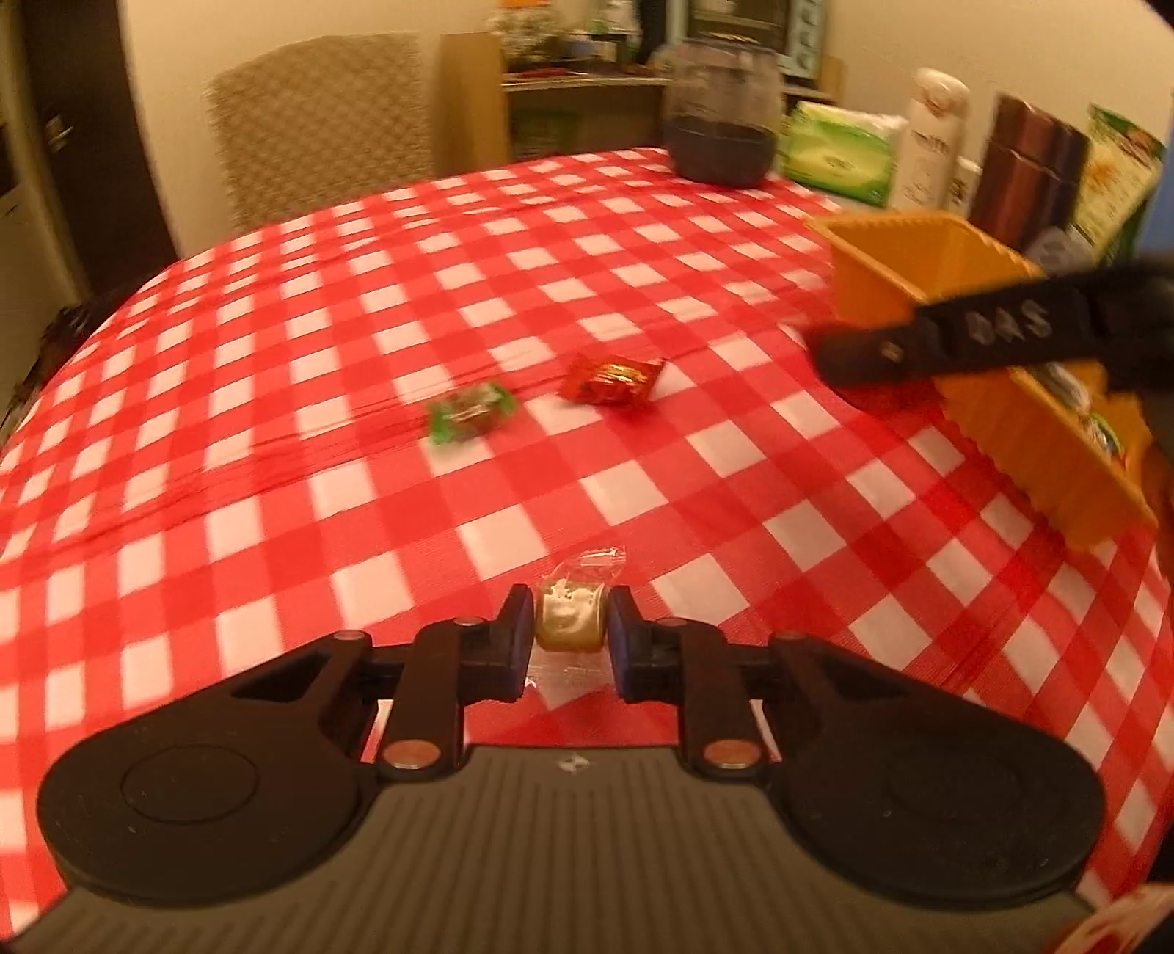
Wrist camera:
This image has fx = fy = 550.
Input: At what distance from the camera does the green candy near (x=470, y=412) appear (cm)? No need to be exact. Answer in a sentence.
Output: The green candy near (x=470, y=412) appears at a camera distance of 24 cm.
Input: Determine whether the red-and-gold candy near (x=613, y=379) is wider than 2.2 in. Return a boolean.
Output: false
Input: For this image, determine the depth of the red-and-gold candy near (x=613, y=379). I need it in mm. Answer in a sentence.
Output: From the viewpoint of this photo, the red-and-gold candy near (x=613, y=379) is 252 mm away.
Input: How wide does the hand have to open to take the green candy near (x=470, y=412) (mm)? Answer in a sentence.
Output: Measured across, the green candy near (x=470, y=412) comes to 24 mm.
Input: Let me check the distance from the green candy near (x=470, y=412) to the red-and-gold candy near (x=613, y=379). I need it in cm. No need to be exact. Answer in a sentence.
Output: The green candy near (x=470, y=412) and the red-and-gold candy near (x=613, y=379) sit about 7 cm from each other.
